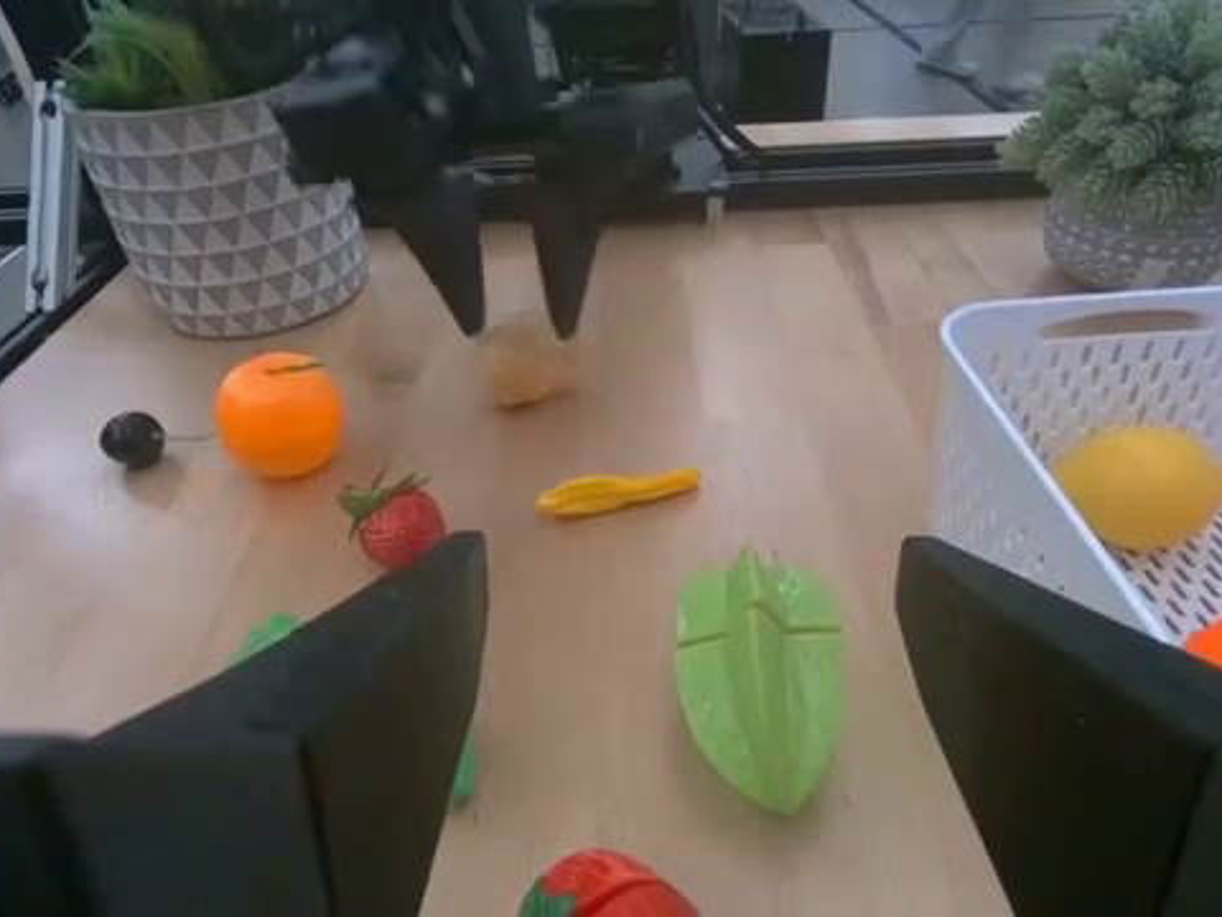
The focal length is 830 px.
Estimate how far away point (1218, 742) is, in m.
0.061
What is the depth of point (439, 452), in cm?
37.4
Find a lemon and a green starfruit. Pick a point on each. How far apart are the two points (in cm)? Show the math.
Lemon: at (1141, 480), depth: about 28.0 cm
Green starfruit: at (762, 676), depth: about 23.0 cm
Gap across the image: about 14.8 cm
Depth gap = 28.0 - 23.0 = 5.0 cm
Straight-line distance = sqrt(gap across the image^2 + depth gap^2) = sqrt(14.8^2 + 5.0^2) = 15.6 cm
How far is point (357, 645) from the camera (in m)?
0.073
